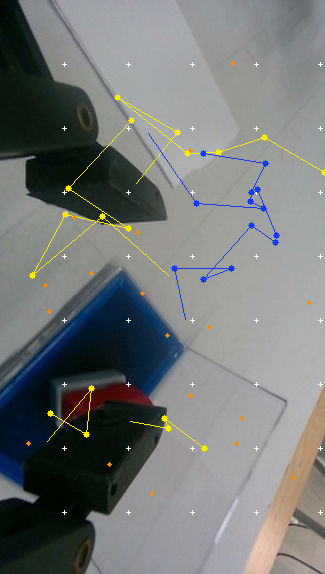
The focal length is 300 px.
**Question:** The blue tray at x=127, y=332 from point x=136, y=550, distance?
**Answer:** 0.167 meters

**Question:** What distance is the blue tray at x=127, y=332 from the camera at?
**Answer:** 0.207 meters

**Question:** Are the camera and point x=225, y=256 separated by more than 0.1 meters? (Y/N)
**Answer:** Y

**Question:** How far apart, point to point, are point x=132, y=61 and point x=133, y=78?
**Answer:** 0.011 meters

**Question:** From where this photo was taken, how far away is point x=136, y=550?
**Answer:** 0.220 meters

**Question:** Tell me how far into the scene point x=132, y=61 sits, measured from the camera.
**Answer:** 0.218 meters

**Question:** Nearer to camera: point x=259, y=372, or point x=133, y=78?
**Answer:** point x=133, y=78

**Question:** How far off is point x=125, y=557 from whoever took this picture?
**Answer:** 0.222 meters

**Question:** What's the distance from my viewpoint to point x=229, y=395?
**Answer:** 0.218 meters

